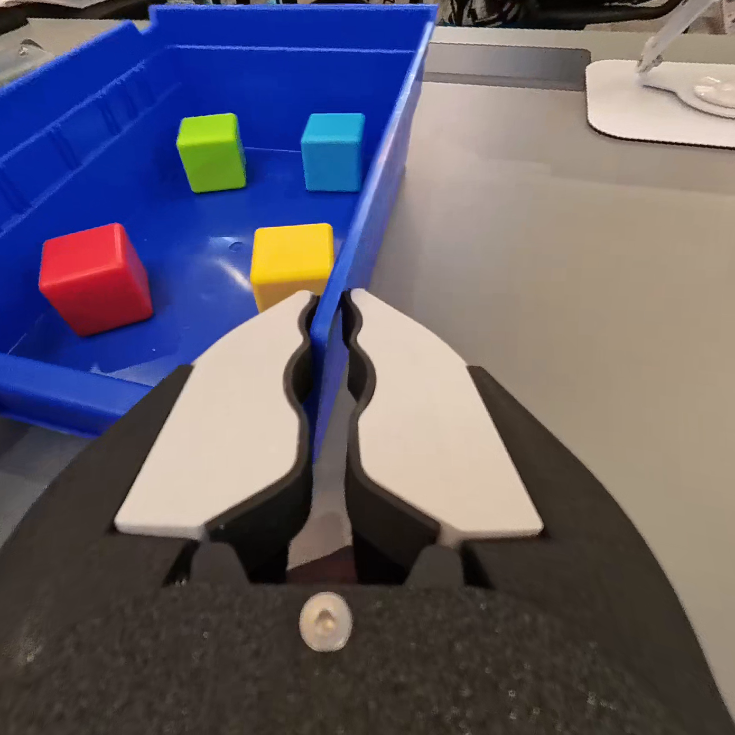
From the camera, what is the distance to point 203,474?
0.231 ft

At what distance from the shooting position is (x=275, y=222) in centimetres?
28.7

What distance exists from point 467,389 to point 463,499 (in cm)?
2.7

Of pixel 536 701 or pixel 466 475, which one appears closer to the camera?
pixel 536 701

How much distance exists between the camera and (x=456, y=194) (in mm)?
310

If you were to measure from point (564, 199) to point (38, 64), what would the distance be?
57.7 cm

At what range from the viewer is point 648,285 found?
0.26 m

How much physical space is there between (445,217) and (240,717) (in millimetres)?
294

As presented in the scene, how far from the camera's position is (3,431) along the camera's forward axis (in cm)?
19.8

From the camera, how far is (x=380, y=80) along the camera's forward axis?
0.29 meters

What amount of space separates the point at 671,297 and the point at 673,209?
90mm

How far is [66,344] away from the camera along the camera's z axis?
22.4 cm

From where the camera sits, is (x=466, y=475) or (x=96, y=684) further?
(x=466, y=475)

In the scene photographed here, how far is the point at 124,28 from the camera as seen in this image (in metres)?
0.26

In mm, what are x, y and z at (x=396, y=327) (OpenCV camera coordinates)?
(7, -11, 108)

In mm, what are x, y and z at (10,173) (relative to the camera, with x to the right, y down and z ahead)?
(-191, -105, 202)

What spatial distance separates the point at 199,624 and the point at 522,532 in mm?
46

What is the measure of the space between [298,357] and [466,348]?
14.9 cm

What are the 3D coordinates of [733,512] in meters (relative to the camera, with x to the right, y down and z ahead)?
(0.140, 0.054, 0.185)

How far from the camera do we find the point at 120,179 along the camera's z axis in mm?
272
